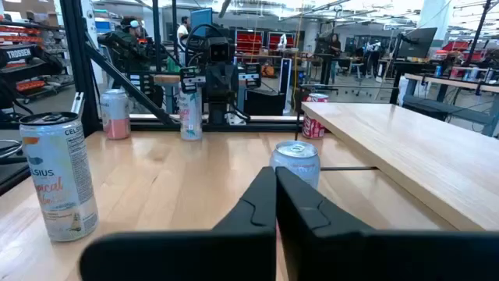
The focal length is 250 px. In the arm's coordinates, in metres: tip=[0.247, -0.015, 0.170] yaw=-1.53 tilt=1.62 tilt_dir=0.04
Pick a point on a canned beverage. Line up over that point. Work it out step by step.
Canned beverage: pixel (54, 147)
Where the gripper would land: below the image
Offset right in the image ≈ -0.218 m
Offset up in the image ≈ 0.160 m
Image right, in the arm's axes = (cos(yaw), sin(yaw)) = (cos(-1.53), sin(-1.53)) = (0.041, -0.999)
Image up, in the arm's axes = (-sin(yaw), cos(yaw)) = (0.999, 0.041)
Move = offset right × image right + offset up × image up = -0.218 × (0.041, -0.999) + 0.160 × (0.999, 0.041) = (0.151, 0.224) m
New position = tip + move = (0.247, -0.015) + (0.151, 0.224) = (0.398, 0.209) m
Length of the move = √(0.151² + 0.224²) = 0.270 m
Lined up to begin with (within 0.02 m)? 0.270 ≥ 0.02, so no
